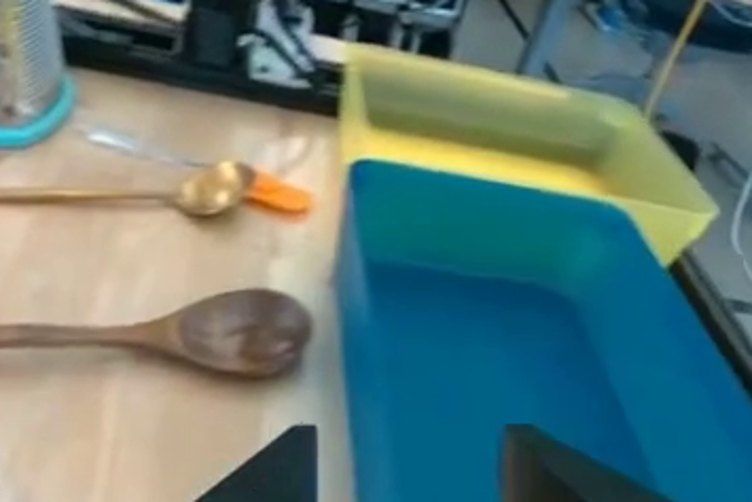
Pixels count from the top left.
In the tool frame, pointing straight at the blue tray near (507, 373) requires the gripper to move down.
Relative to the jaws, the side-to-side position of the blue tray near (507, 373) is 85mm right.
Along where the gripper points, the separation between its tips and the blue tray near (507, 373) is 270mm.
